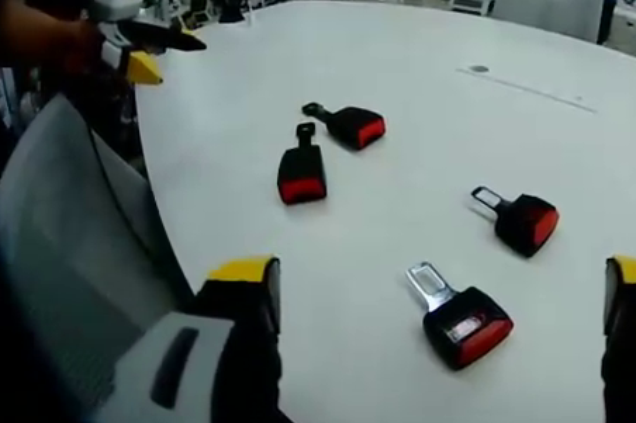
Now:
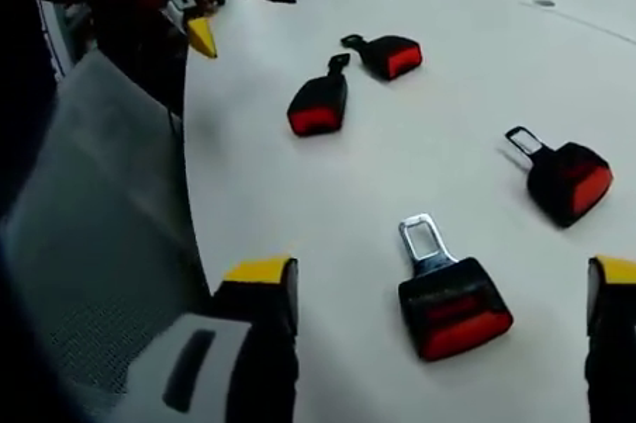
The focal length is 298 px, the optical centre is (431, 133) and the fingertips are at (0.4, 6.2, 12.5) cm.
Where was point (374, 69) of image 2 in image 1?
[343, 139]
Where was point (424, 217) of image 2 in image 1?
[425, 264]
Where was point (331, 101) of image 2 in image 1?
[316, 172]
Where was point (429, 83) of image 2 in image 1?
[393, 151]
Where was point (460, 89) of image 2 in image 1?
[422, 156]
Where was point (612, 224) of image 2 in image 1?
[566, 252]
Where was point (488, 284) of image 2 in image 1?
[491, 303]
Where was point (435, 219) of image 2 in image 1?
[434, 264]
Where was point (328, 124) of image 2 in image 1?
[316, 192]
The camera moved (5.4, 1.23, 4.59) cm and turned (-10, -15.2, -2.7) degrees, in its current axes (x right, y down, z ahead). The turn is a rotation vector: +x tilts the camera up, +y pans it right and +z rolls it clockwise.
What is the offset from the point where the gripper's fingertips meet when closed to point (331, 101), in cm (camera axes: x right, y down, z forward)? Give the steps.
In image 1: (316, 172)
Lens distortion: small
Corrected for the turn = (316, 172) rotated by (10, 15.2, 2.7) degrees = (400, 115)
Shift in x = 400 - 331 = 69 px
Pixels from centre = 400 - 431 = -31 px
Depth = (focal length · move right - pixels from centre · move ahead) / shift = (298 · 5.4 - (-31) · 4.59) / 69 = (1609.2 - (-142.29)) / 69 = 1751.49 / 69 = 25.4 cm
Right of the camera ≈ -8.9 cm
Down from the camera ≈ -2.8 cm
Offset = (right, down, depth) - fingertips = (-8.9, -2.8, 25.4) - (0.4, 6.2, 12.5) = (-9.3, -9.0, 12.9) cm
Between the fingers? no
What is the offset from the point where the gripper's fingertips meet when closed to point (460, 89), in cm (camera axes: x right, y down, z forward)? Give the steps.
In image 1: (422, 156)
Lens distortion: small
Corrected for the turn = (422, 156) rotated by (10, 15.2, 2.7) degrees = (503, 105)
Shift in x = 503 - 460 = 43 px
Pixels from centre = 503 - 431 = 72 px
Depth = (focal length · move right - pixels from centre · move ahead) / shift = (298 · 5.4 - 72 · 4.59) / 43 = (1609.2 - 330.48) / 43 = 1278.72 / 43 = 29.7 cm
Right of the camera = (x - centre x) · depth / focal length = (460 - 431) · 29.7 / 298 = 2.9 cm
Down from the camera = (y - centre y) · depth / focal length = (89 - 133) · 29.7 / 298 = -4.4 cm
Offset = (right, down, depth) - fingertips = (2.9, -4.4, 29.7) - (0.4, 6.2, 12.5) = (2.5, -10.6, 17.2) cm
Between the fingers? no
